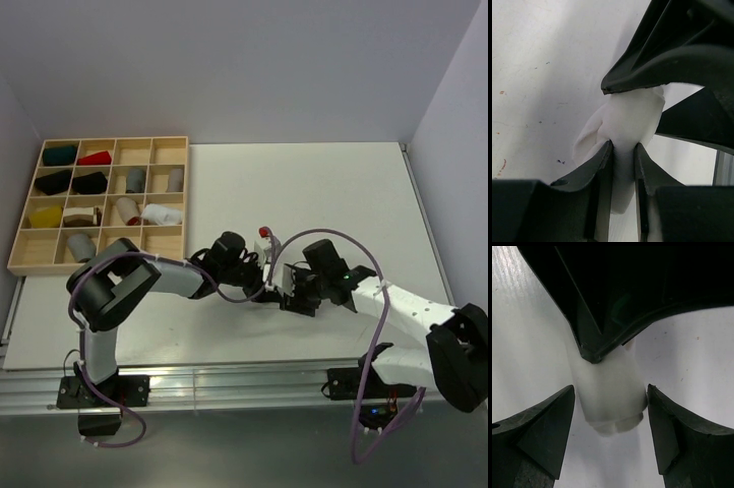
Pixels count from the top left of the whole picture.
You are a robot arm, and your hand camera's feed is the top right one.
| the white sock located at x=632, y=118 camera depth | 139 mm |
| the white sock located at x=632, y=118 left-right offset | right 6 mm |
